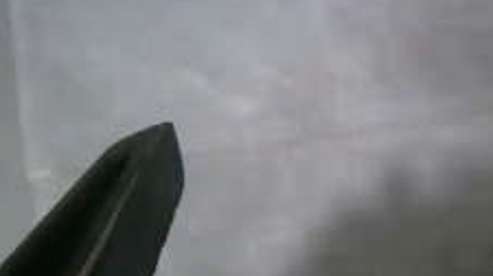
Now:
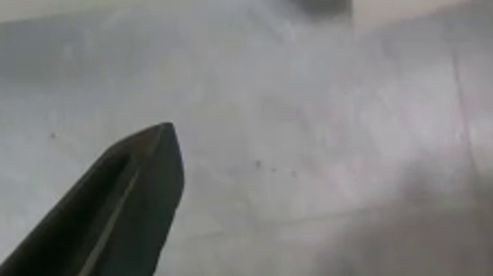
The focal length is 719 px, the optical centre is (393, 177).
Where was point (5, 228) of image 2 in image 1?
[80, 134]
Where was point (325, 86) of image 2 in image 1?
[395, 1]
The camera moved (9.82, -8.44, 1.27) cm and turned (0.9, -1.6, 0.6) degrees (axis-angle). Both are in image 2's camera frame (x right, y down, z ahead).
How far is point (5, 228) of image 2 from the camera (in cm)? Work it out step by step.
Match in image 1: (80, 134)
Lens distortion: small
Corrected for the turn = (80, 134) rotated by (-0.9, 1.6, -0.6) degrees = (103, 149)
Disparity in x = 103 - 5 = 98 px
Pixels from centre = 103 - 393 = -290 px
Depth = (focal length * move right - pixels from centre * move ahead) / disparity = (719 * 9.82 - (-290) * 1.27) / 98 = (7060.58 - (-368.3)) / 98 = 7428.88 / 98 = 75.8 cm
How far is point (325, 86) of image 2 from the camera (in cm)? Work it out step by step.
Match in image 1: (395, 1)
Lens distortion: small
Corrected for the turn = (395, 1) rotated by (-0.9, 1.6, -0.6) degrees = (413, 13)
Disparity in x = 413 - 325 = 88 px
Pixels from centre = 413 - 393 = 20 px
Depth = (focal length * move right - pixels from centre * move ahead) / disparity = (719 * 9.82 - 20 * 1.27) / 88 = (7060.58 - 25.4) / 88 = 7035.18 / 88 = 79.9 cm
